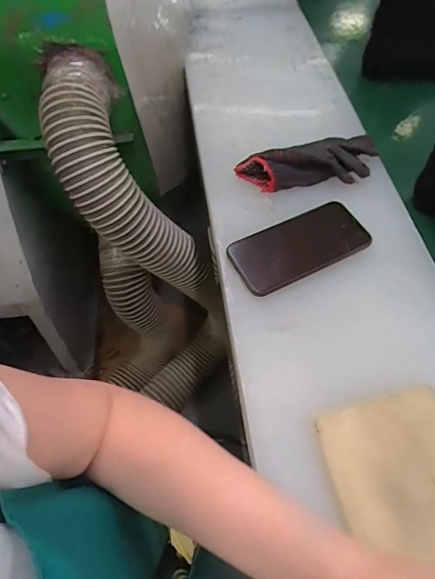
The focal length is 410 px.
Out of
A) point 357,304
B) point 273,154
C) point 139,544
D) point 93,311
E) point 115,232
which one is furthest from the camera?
point 93,311

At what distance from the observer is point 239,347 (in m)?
0.41

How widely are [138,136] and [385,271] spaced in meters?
0.57

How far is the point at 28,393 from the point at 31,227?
893mm

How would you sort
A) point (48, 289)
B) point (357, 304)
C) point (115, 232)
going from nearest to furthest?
point (357, 304) → point (115, 232) → point (48, 289)

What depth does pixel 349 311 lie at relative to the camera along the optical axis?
1.412 ft

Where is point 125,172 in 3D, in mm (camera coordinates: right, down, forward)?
(-151, -193, 674)

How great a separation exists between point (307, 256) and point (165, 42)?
0.48 meters

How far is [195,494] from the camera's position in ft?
0.93

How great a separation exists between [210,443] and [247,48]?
69.7 cm

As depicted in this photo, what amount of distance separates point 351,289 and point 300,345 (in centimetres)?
9.0

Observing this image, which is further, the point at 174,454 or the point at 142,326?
the point at 142,326

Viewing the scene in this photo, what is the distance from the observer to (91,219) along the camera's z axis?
27.61 inches

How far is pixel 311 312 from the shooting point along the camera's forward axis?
1.408 feet

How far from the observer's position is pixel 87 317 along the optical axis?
4.842 ft

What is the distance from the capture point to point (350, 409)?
1.235 feet

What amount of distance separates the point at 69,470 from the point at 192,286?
2.094 ft

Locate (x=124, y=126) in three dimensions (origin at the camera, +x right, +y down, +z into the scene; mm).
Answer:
(-175, -307, 770)

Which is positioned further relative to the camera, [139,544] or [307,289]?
[307,289]

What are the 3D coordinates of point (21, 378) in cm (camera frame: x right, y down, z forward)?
(-13.2, 6.0, 27.5)

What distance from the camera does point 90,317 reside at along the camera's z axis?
4.851 feet

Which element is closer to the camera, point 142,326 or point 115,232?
point 115,232

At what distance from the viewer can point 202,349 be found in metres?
1.19
